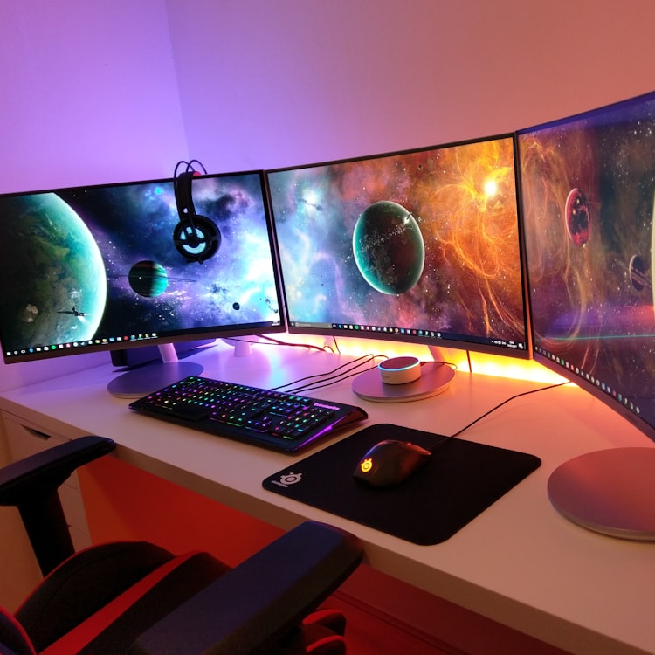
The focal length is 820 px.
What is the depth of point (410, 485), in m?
1.08
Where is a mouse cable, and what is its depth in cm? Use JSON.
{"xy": [494, 410], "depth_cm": 130.0}
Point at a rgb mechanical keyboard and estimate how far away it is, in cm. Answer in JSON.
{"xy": [247, 412], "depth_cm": 133.5}
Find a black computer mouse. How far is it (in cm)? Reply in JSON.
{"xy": [390, 463], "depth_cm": 108.4}
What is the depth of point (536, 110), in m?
1.37
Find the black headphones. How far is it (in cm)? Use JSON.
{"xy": [189, 222], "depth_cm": 156.9}
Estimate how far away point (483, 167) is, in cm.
124.9
